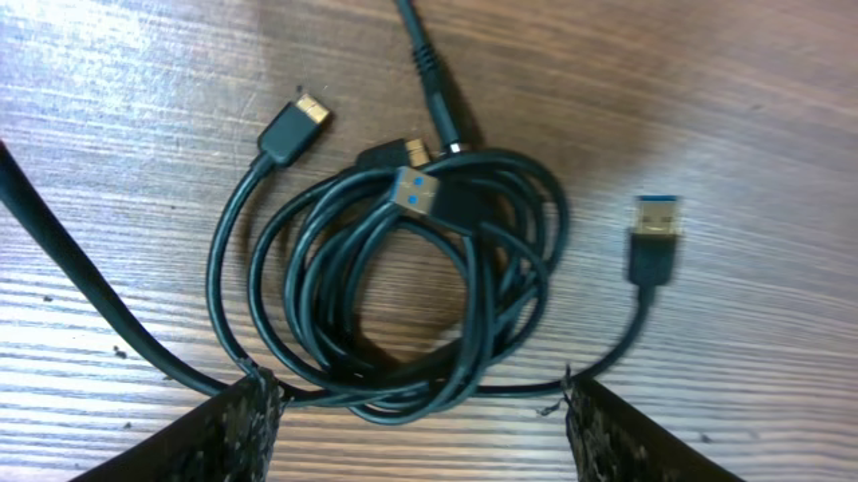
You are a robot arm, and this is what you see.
In terms of the image's left and right, which way does the blue plug at pixel x=417, y=190 go to reach the loose USB plug at pixel x=654, y=241? Answer in JSON.
Answer:
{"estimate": "right"}
If the robot picked up the micro plug at pixel x=294, y=130, would it need to carry it left or right to reach the loose USB plug at pixel x=654, y=241? Answer in JSON.
Answer:
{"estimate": "right"}
Does the micro plug at pixel x=294, y=130 need to move down or up in the image so that it reaches the loose USB plug at pixel x=654, y=241? Answer in JSON.
Answer:
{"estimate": "down"}
Is the micro plug at pixel x=294, y=130 too wide to fit in a gripper that opens to 0.04 m? Answer in JSON.
Answer:
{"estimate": false}
What depth direction, closer to the camera or farther from it, takes the blue plug at pixel x=417, y=190 to the loose USB plug at pixel x=654, y=241? Answer in JSON.
Answer:
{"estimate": "farther"}
